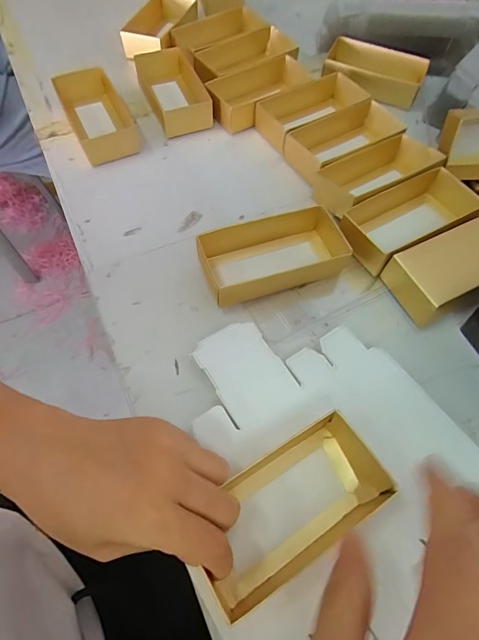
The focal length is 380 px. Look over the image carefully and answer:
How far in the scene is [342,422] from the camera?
23.9 cm

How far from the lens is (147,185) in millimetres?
382

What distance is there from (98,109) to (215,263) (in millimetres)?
271

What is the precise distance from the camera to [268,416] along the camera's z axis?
0.269 meters

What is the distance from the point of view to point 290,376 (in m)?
0.283

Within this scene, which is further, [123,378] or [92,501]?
[123,378]

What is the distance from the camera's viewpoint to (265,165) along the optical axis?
405mm

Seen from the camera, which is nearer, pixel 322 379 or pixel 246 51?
pixel 322 379

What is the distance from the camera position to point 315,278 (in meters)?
0.323

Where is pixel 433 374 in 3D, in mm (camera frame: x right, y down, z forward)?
(153, 42, 299)

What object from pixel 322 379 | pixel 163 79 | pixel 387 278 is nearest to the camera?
pixel 322 379

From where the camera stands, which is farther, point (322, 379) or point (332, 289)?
point (332, 289)

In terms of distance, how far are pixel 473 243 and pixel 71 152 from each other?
40.1 cm

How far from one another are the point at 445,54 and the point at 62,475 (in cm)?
62.5

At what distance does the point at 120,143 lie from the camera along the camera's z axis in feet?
1.269

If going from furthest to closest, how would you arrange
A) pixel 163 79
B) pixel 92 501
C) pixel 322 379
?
pixel 163 79, pixel 322 379, pixel 92 501

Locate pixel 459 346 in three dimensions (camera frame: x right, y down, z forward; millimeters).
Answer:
(179, 21, 310)

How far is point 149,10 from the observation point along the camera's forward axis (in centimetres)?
51.2

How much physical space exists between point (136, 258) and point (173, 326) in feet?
0.256

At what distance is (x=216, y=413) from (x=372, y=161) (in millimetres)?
306

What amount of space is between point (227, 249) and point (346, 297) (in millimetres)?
112

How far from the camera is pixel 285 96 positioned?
41.7 cm

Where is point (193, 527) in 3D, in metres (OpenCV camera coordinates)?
(-0.022, 0.101, 0.186)
